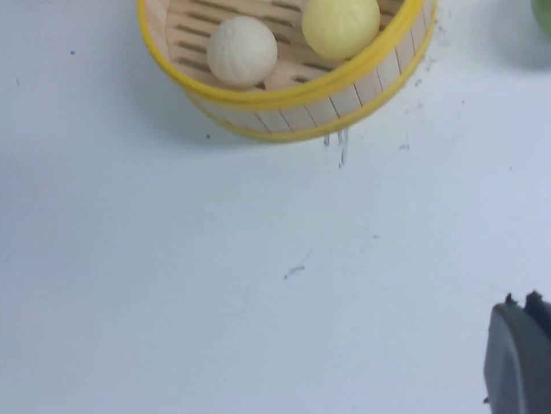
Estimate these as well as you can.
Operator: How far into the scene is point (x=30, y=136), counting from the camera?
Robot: 500 millimeters
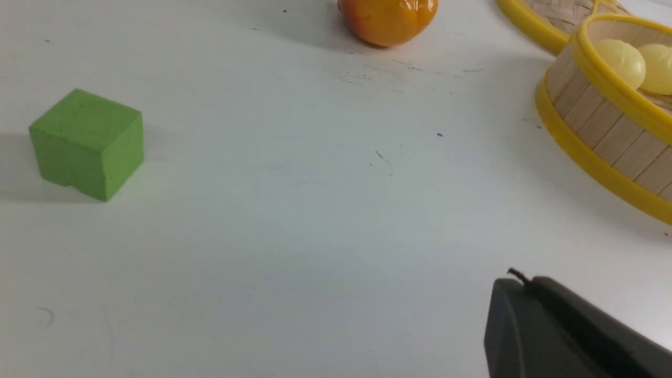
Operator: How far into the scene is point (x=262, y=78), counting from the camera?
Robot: 338 millimeters
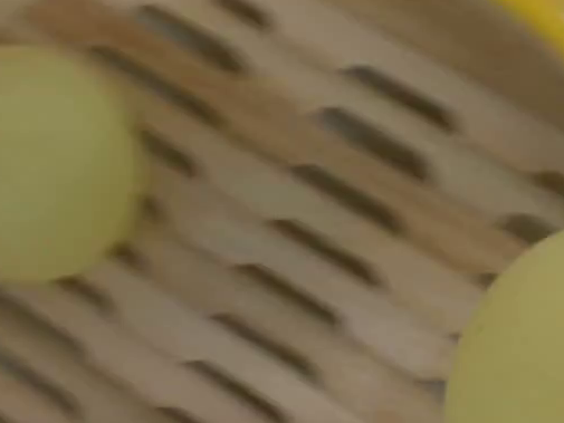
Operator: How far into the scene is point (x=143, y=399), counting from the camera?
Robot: 251 millimeters
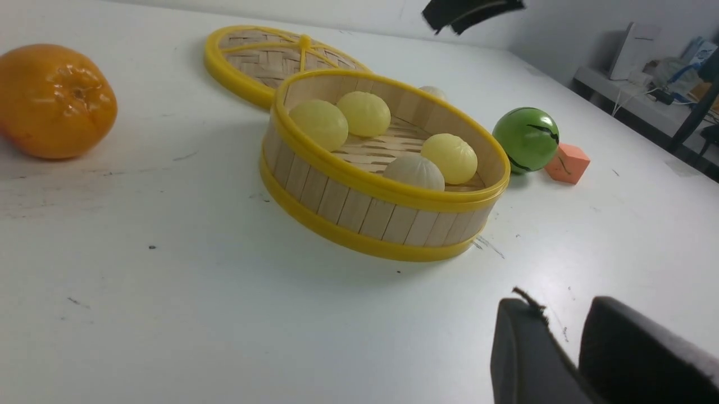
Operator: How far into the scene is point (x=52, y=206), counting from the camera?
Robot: 338 millimeters
